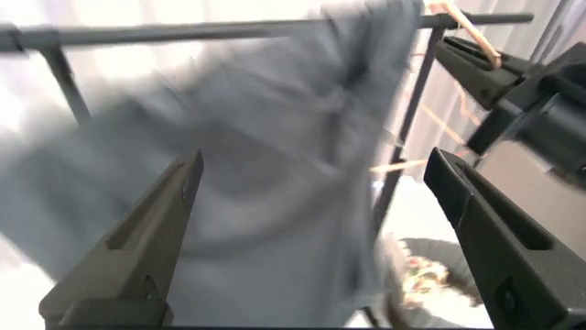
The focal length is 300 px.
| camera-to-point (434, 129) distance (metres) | 1.66 |
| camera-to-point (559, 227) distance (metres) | 1.39 |
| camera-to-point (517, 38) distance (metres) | 1.40 |
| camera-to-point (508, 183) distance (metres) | 1.56 |
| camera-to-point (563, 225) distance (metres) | 1.37 |
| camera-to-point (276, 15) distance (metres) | 1.01 |
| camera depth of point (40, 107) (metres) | 0.96 |
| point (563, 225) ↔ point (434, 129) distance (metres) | 0.72 |
